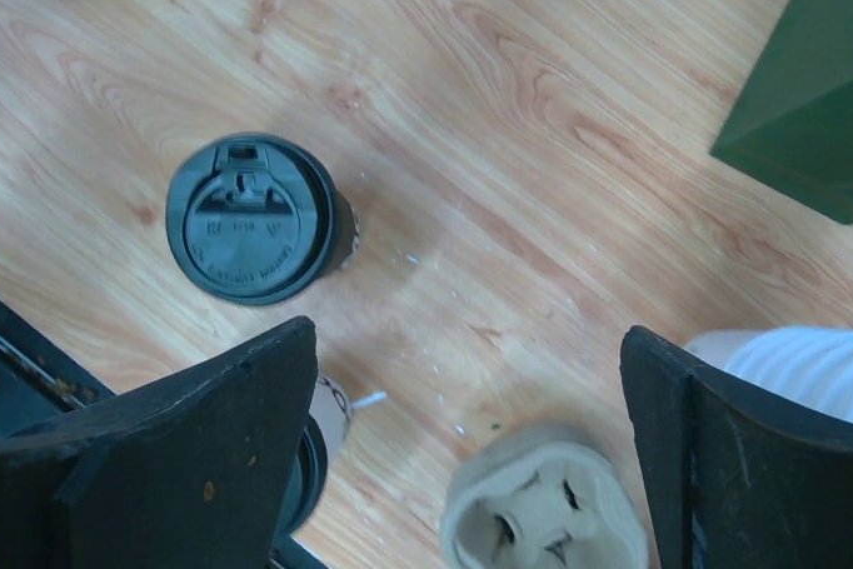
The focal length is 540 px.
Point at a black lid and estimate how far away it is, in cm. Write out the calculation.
Position in the image: (253, 221)
Edge pixels: (166, 219), (338, 219)
Span in the image = 338 - 166 = 172 px
Physical span ≈ 8.5 cm
Distance from the camera = focal length · physical span / span in the image = 540 · 8.5 / 172 = 26.7 cm
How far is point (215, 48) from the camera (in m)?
0.389
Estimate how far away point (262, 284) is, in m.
0.268
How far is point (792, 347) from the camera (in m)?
0.243
